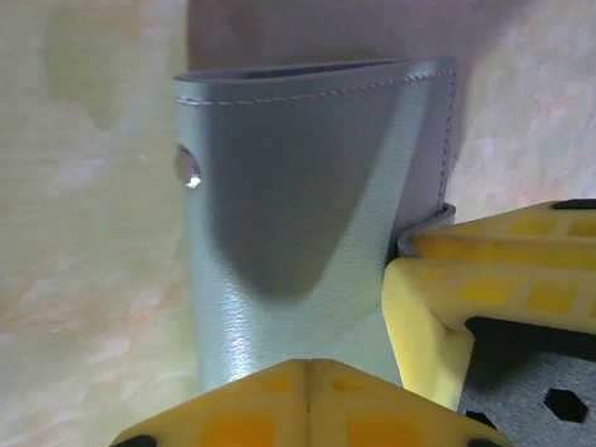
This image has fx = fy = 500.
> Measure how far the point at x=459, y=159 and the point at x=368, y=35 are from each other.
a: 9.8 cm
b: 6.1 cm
b
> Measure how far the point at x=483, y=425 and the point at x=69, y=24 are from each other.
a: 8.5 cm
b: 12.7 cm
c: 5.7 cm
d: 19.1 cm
a
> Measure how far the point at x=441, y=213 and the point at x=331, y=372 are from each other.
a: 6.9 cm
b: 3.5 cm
a
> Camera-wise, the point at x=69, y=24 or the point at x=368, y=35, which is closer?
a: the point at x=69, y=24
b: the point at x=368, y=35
a
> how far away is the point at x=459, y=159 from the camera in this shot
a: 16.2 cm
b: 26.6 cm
a
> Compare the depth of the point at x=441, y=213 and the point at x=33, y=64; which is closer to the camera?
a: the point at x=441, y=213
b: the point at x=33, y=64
b
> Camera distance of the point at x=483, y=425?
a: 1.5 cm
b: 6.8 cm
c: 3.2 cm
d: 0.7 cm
b
